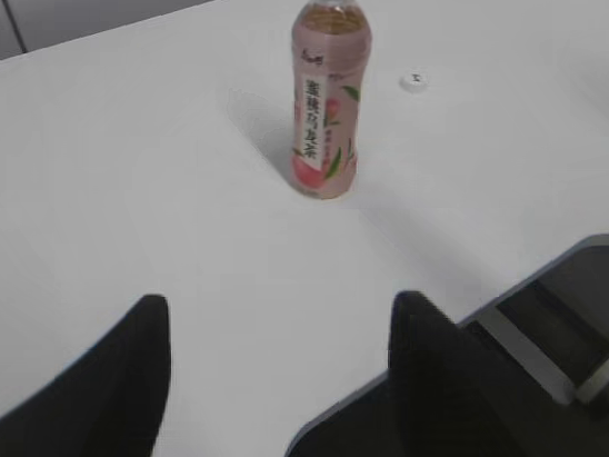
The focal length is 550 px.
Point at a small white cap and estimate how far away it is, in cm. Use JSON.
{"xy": [415, 83], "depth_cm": 61.0}
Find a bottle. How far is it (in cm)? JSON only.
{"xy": [330, 29], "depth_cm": 39.5}
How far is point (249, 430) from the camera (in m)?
0.357
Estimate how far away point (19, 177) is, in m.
0.529
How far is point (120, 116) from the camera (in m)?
0.595
